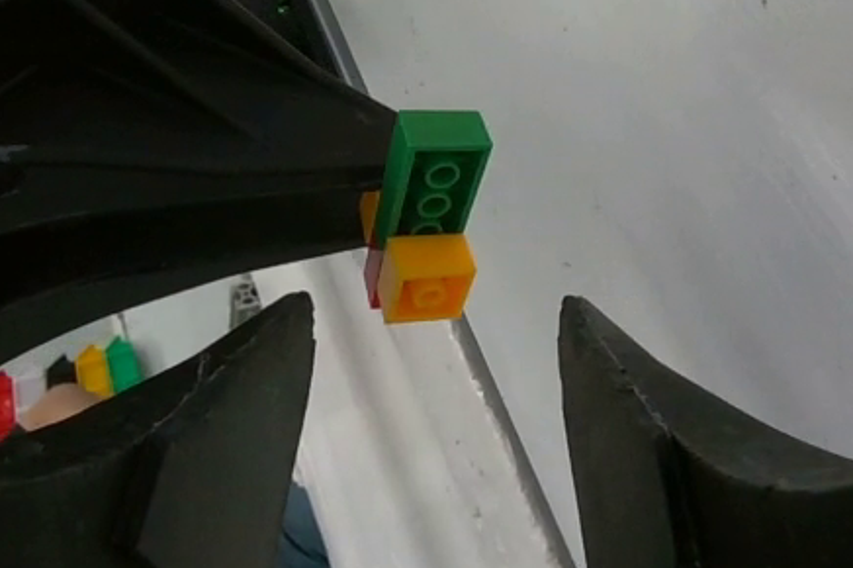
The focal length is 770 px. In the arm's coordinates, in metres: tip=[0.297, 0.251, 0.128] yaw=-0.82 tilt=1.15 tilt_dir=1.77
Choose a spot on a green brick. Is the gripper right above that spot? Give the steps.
Green brick: pixel (439, 149)
Going straight down, the gripper lands at: (446, 308)
Error right in the picture: about 0.002 m
Error up in the picture: about 0.033 m
Picture right, in the arm's axes = (cos(yaw), sin(yaw)) = (cos(-0.82), sin(-0.82)) = (0.682, -0.731)
Picture up, in the arm's axes = (-sin(yaw), cos(yaw)) = (0.731, 0.682)
Move = error right * picture right + error up * picture up = 0.002 * (0.682, -0.731) + 0.033 * (0.731, 0.682) = (0.025, 0.021) m
New position = tip + move = (0.297, 0.251) + (0.025, 0.021) = (0.322, 0.272) m
Distance to move = sqrt(0.025^2 + 0.021^2) = 0.033 m
Lined up (within 0.02 m)? 0.033 >= 0.02, so no
